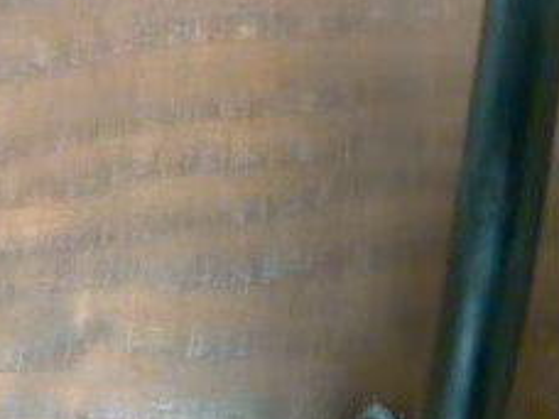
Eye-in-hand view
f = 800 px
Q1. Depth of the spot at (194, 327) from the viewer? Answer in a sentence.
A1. In camera coordinates, the spot at (194, 327) has a depth of 109 mm.

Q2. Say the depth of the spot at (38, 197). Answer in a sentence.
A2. The spot at (38, 197) sits 117 mm from the camera.

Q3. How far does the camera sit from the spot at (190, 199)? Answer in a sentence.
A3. In this image, the depth of the spot at (190, 199) is roughly 111 mm.

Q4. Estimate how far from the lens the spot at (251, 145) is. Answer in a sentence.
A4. The estimated depth of the spot at (251, 145) from the camera is 110 mm.

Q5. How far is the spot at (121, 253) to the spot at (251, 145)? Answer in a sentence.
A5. The direct distance between the spot at (121, 253) and the spot at (251, 145) works out to 23 mm.

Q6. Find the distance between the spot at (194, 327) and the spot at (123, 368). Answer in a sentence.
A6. The Euclidean distance from the spot at (194, 327) to the spot at (123, 368) measures 12 mm.

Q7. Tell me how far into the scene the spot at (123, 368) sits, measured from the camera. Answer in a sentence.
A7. The spot at (123, 368) lies at roughly 110 mm from the camera.

